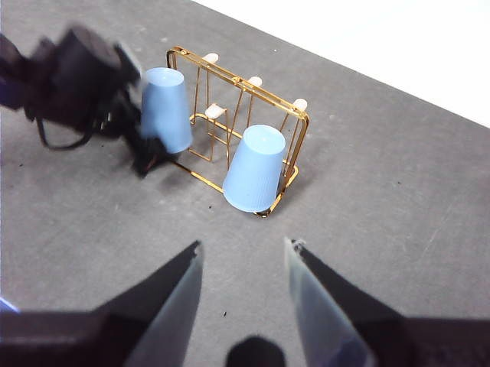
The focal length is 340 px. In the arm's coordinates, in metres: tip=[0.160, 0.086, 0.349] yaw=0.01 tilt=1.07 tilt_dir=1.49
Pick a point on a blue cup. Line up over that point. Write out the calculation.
Blue cup: pixel (250, 183)
Going straight down, the gripper lands: below the image
Offset right in the image: about 0.040 m
Offset up in the image: about 0.228 m
Image right, in the arm's axes = (cos(yaw), sin(yaw)) = (cos(0.01), sin(0.01)) = (1.000, 0.010)
Image up, in the arm's axes = (-sin(yaw), cos(yaw)) = (-0.010, 1.000)
Move = offset right * image right + offset up * image up = 0.040 * (1.000, 0.010) + 0.228 * (-0.010, 1.000) = (0.038, 0.228) m
Goal = tip + move = (0.160, 0.086) + (0.038, 0.228) = (0.198, 0.314) m
Length of the move = sqrt(0.038^2 + 0.228^2) = 0.231 m
Already lined up (within 0.02 m)? 0.231 >= 0.02, so no
